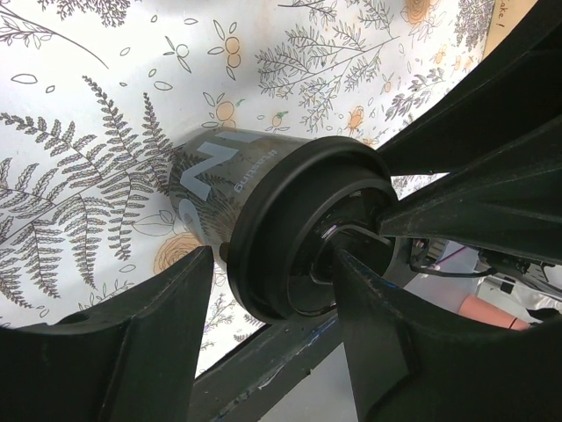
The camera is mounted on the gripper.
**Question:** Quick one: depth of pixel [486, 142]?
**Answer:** 150 millimeters

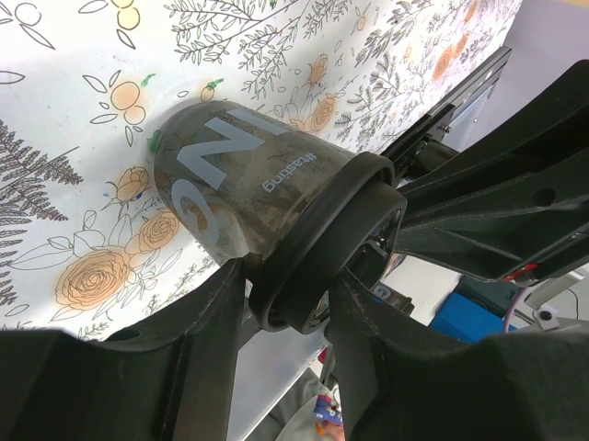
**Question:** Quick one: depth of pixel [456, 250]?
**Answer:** 199 millimeters

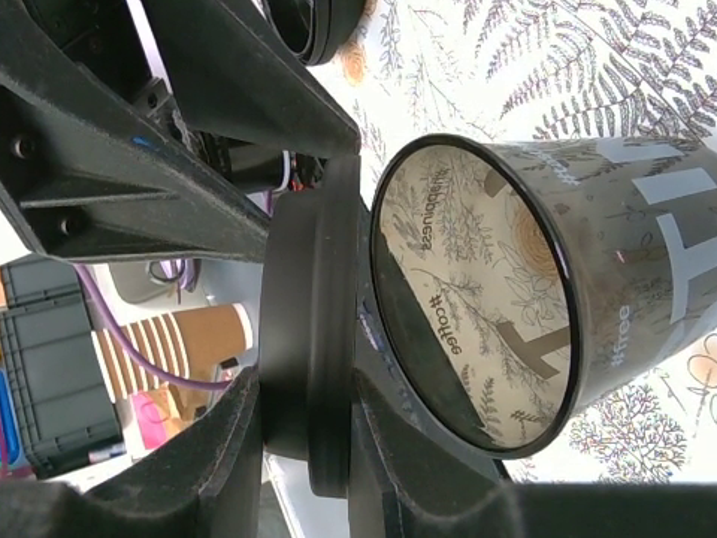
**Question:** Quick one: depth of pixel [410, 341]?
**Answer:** 192 millimeters

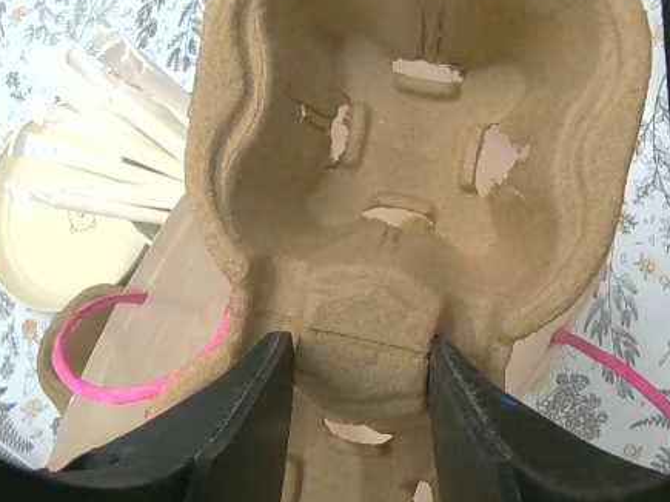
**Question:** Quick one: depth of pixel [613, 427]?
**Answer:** 400 millimeters

